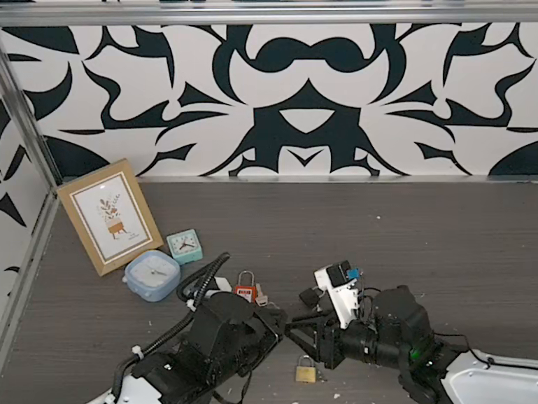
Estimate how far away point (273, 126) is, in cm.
117.3
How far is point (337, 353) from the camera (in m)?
0.764
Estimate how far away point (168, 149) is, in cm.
122.2
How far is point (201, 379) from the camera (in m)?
0.633
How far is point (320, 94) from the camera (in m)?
1.118
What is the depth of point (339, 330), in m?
0.762
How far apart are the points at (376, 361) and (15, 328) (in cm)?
72.2
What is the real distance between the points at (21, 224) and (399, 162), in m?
0.866
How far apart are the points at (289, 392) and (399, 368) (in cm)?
27.9
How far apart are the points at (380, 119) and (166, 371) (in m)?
0.779
